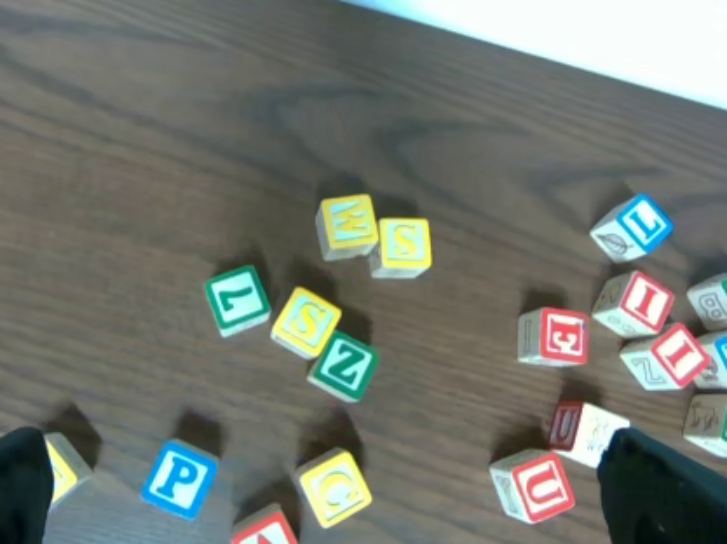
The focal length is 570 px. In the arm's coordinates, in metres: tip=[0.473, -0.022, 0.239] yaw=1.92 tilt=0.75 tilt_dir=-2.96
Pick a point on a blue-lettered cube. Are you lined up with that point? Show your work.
Blue-lettered cube: pixel (183, 473)
Going straight down, the gripper lands at: (253, 436)
Gap right in the image ~ -0.036 m
Gap up in the image ~ -0.018 m
Image right, in the arm's axes = (cos(yaw), sin(yaw)) = (cos(1.92), sin(1.92)) = (-0.342, 0.940)
Image up, in the arm's axes = (-sin(yaw), cos(yaw)) = (-0.940, -0.342)
Move = gap right * image right + gap up * image up = -0.036 * (-0.342, 0.940) + (-0.018) * (-0.940, -0.342) = (0.029, -0.028) m
New position = tip + move = (0.473, -0.022) + (0.029, -0.028) = (0.502, -0.050) m
Length of the move = sqrt(0.029**2 + (-0.028)**2) = 0.040 m
Lined up (within 0.02 m)? 0.040 >= 0.02, so no
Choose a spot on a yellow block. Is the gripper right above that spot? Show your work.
Yellow block: pixel (330, 478)
Going straight down, the gripper lands at: (253, 436)
Gap right in the image ~ 0.039 m
Gap up in the image ~ -0.021 m
Image right, in the arm's axes = (cos(yaw), sin(yaw)) = (cos(1.92), sin(1.92)) = (-0.342, 0.940)
Image up, in the arm's axes = (-sin(yaw), cos(yaw)) = (-0.940, -0.342)
Move = gap right * image right + gap up * image up = 0.039 * (-0.342, 0.940) + (-0.021) * (-0.940, -0.342) = (0.006, 0.044) m
New position = tip + move = (0.473, -0.022) + (0.006, 0.044) = (0.479, 0.022) m
Length of the move = sqrt(0.006**2 + 0.044**2) = 0.044 m
Lined up (within 0.02 m)? 0.044 >= 0.02, so no
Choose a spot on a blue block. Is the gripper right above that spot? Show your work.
Blue block: pixel (649, 225)
Going straight down, the gripper lands at: (253, 436)
Gap right in the image ~ 0.244 m
Gap up in the image ~ 0.130 m
Image right, in the arm's axes = (cos(yaw), sin(yaw)) = (cos(1.92), sin(1.92)) = (-0.342, 0.940)
Image up, in the arm's axes = (-sin(yaw), cos(yaw)) = (-0.940, -0.342)
Move = gap right * image right + gap up * image up = 0.244 * (-0.342, 0.940) + 0.130 * (-0.940, -0.342) = (-0.206, 0.185) m
New position = tip + move = (0.473, -0.022) + (-0.206, 0.185) = (0.267, 0.163) m
Length of the move = sqrt((-0.206)**2 + 0.185**2) = 0.277 m
Lined up (within 0.02 m)? 0.277 >= 0.02, so no
